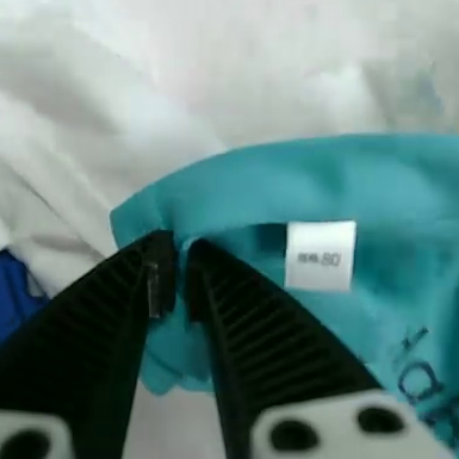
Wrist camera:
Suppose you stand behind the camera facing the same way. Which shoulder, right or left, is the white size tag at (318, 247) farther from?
left
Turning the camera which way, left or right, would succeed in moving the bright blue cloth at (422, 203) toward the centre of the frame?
right
